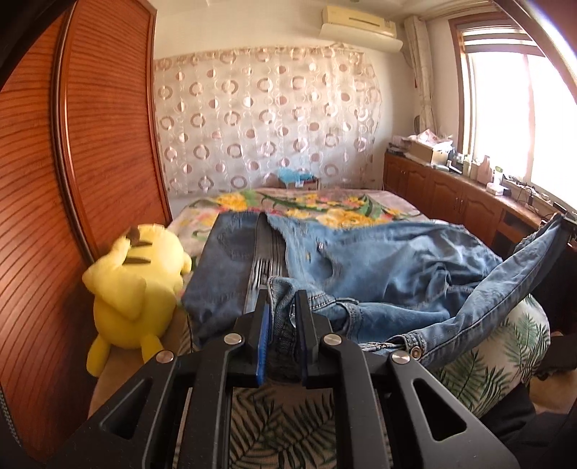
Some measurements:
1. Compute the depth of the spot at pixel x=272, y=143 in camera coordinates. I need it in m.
About 1.93 m
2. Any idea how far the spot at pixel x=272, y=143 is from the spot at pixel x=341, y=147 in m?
About 0.68 m
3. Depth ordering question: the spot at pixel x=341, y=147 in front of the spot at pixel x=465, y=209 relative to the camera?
No
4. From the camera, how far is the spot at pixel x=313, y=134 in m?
About 1.94 m
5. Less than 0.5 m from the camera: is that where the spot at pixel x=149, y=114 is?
No
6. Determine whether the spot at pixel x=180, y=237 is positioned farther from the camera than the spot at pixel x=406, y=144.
No
